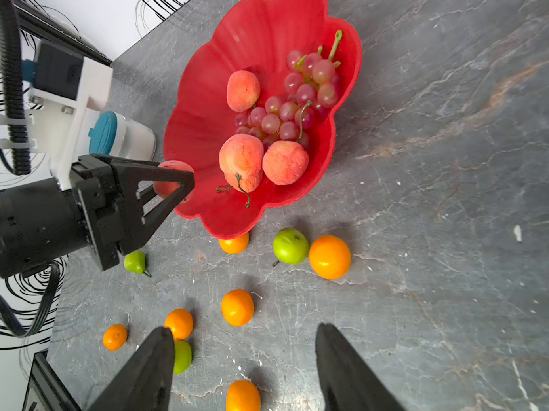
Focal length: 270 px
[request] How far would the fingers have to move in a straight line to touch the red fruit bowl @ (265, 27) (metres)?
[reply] Approximately 0.305 m.
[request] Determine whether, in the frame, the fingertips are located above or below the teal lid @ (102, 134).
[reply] The fingertips appear below the teal lid @ (102, 134) in the frame.
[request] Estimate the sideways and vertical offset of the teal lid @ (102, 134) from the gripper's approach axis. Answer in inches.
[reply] You'd move 8.7 in left and 1.4 in down.
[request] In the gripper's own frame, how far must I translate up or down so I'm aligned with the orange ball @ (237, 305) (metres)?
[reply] Move 0.122 m down.
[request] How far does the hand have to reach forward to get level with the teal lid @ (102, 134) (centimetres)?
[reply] About 35.8 cm along the axis.
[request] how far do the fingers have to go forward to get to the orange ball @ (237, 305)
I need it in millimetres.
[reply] 117 mm along the approach axis.
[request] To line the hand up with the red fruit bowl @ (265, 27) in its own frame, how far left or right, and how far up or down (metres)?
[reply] Move 0.030 m right and 0.103 m up.
